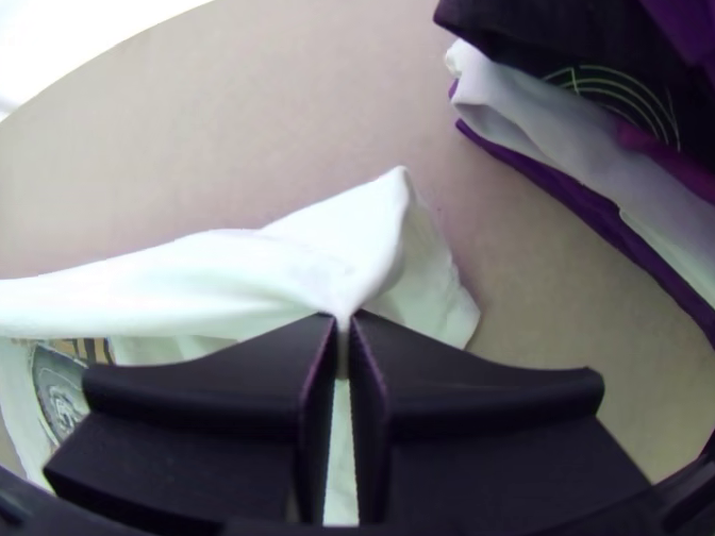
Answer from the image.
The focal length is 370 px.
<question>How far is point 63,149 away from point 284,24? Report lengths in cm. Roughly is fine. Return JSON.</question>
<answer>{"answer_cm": 25}</answer>
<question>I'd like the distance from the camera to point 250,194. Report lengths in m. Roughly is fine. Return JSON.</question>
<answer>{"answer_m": 0.21}</answer>
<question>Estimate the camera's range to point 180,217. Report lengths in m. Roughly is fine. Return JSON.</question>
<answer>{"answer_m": 0.22}</answer>
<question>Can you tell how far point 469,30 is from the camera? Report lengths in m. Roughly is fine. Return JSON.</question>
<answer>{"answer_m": 0.09}</answer>
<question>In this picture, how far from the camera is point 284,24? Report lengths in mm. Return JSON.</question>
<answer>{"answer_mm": 201}</answer>
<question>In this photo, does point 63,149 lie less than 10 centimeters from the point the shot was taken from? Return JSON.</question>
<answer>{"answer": false}</answer>
